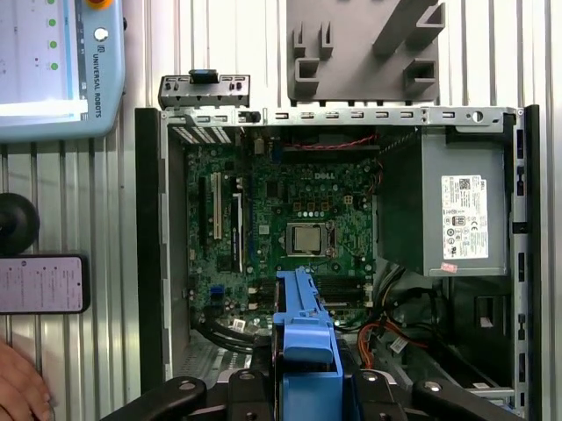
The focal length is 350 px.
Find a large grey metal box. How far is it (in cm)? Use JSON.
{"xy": [424, 162], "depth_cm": 31.9}
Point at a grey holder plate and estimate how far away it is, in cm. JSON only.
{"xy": [356, 50], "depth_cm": 46.7}
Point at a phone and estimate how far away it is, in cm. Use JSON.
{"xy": [39, 284], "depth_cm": 45.7}
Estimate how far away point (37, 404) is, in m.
0.444
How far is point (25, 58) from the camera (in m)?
0.437
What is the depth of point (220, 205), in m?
0.441
